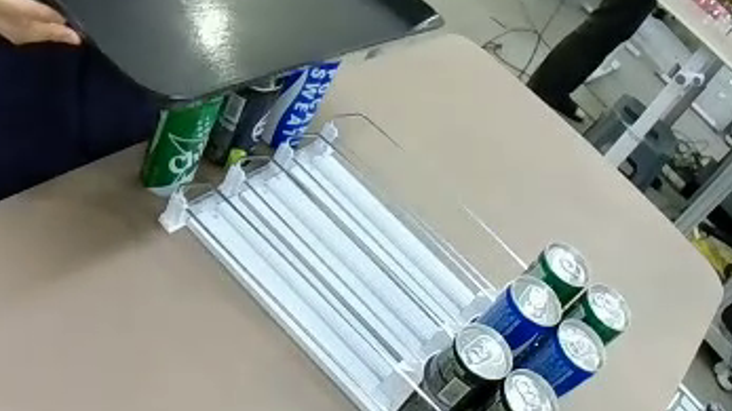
Q: Is the right half of the image free of the blue can at pixel (528, 310)?
A: No
Q: If you were aiming the camera, would you swing it left or right to put the blue can at pixel (528, 310) dead centre?
A: Right
